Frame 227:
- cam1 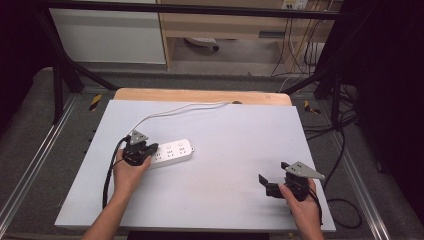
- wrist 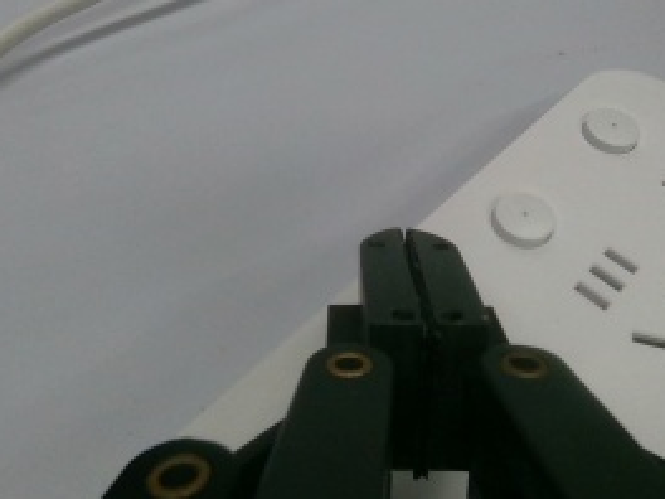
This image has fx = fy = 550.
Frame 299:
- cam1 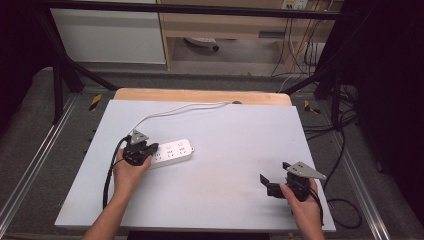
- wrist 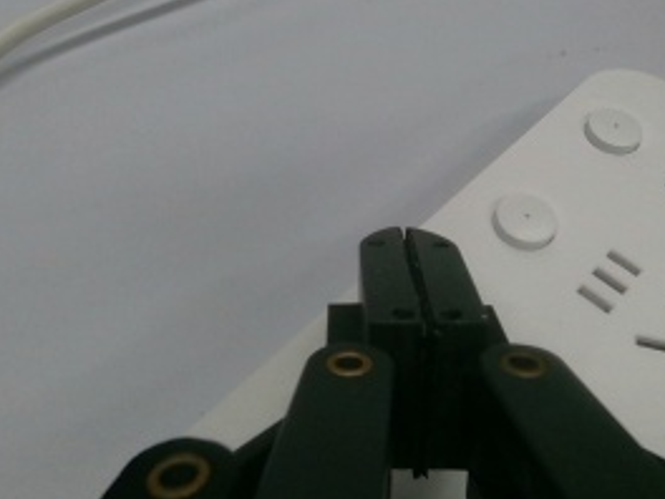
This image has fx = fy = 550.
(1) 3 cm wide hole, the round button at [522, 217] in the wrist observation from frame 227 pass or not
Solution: yes
